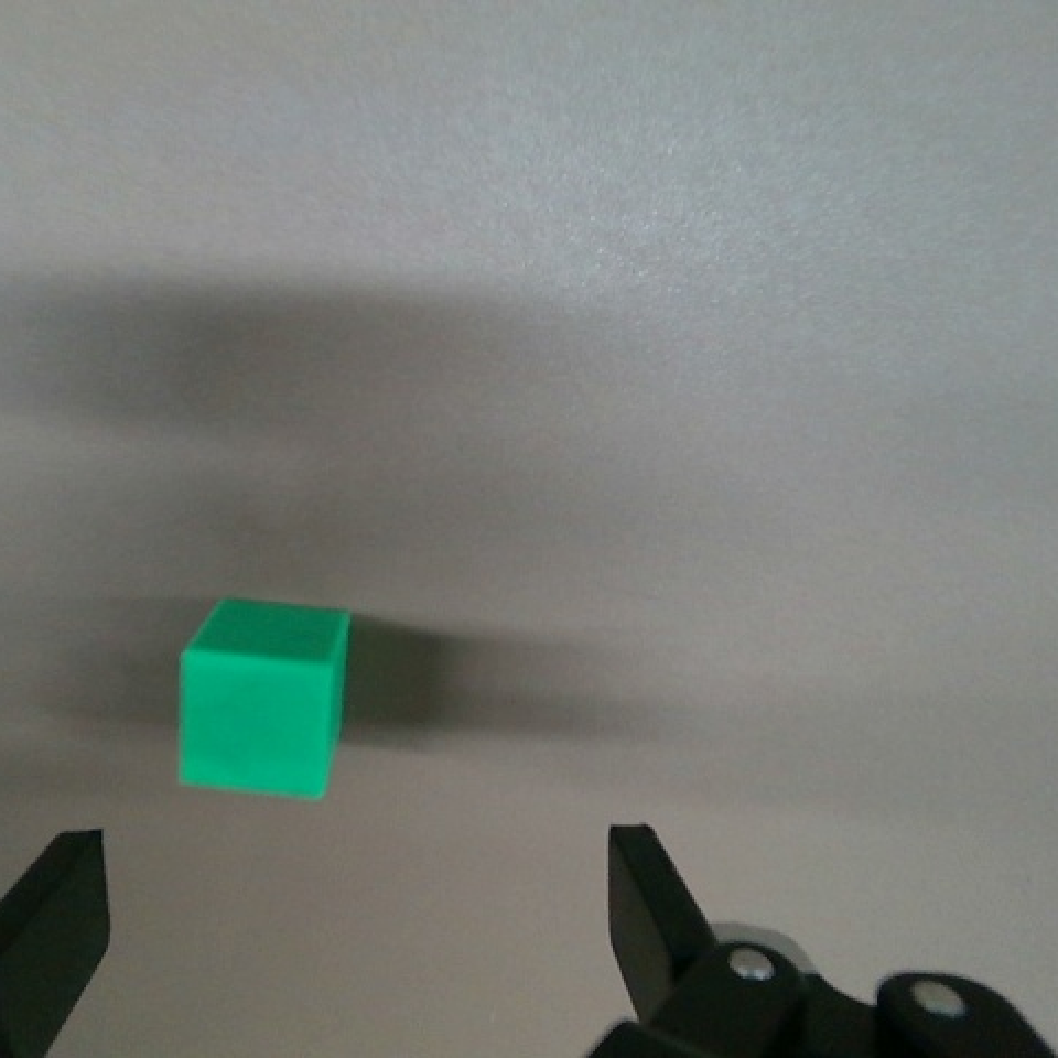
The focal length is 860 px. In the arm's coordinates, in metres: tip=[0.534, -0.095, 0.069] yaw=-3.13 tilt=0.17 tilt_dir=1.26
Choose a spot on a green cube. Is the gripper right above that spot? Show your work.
Green cube: at (265, 697)
Going straight down, the gripper lands at: (386, 683)
Error right in the image ≈ -0.025 m
Error up in the image ≈ 0.013 m
Image right, in the arm's axes = (cos(yaw), sin(yaw)) = (cos(-3.13), sin(-3.13)) = (-1.000, -0.012)
Image up, in the arm's axes = (-sin(yaw), cos(yaw)) = (0.012, -1.000)
Move = error right × image right + error up × image up = -0.025 × (-1.000, -0.012) + 0.013 × (0.012, -1.000) = (0.025, -0.013) m
Goal = tip + move = (0.534, -0.095) + (0.025, -0.013) = (0.559, -0.108) m
Distance to move = √(0.025² + (-0.013)²) = 0.028 m
Lined up (within 0.02 m)? 0.028 ≥ 0.02, so no
